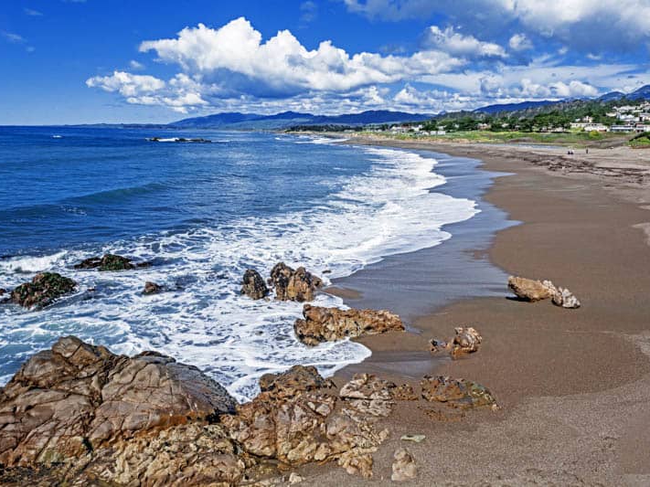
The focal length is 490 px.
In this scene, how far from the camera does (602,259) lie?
50.2 feet

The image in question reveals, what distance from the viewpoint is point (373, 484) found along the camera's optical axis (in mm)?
5656

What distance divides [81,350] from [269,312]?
16.5ft

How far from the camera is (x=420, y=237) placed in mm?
19283

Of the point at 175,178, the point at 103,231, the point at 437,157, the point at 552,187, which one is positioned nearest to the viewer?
the point at 103,231

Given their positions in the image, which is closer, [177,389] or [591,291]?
[177,389]

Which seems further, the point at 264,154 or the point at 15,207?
the point at 264,154

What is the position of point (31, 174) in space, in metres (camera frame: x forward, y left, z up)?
(38.63, 23.71, 5.54)

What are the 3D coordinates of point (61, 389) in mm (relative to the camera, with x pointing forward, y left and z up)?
(6637, 3650, -2027)

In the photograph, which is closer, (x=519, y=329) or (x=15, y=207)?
(x=519, y=329)

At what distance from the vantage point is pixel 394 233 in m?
20.2

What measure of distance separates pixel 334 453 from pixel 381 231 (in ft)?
49.4

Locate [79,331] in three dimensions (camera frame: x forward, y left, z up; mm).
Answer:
(10499, 5389, -1923)

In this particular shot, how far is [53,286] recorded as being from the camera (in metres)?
12.5

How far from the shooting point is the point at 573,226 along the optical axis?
20.2 m

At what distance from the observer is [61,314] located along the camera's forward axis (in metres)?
11.4

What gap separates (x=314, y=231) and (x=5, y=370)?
1371 cm

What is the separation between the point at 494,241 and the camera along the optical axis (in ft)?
59.1

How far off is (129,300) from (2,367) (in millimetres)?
3935

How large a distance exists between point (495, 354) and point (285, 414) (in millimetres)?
4485

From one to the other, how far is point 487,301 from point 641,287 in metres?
4.17

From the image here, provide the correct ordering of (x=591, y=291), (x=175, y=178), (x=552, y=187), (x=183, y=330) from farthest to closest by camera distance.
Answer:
1. (x=175, y=178)
2. (x=552, y=187)
3. (x=591, y=291)
4. (x=183, y=330)

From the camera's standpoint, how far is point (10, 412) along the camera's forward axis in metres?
6.32
